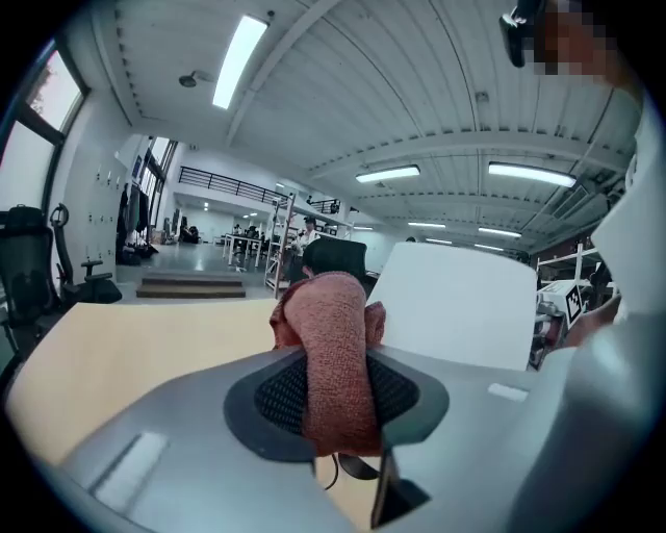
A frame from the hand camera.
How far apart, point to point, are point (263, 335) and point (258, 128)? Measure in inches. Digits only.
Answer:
118.5
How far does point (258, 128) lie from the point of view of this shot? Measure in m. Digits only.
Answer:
1.915
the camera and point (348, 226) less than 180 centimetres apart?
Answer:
no
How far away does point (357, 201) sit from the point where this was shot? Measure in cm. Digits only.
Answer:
447.3
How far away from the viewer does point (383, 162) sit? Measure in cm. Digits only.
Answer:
249.4
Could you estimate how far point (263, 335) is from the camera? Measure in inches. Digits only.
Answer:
20.2
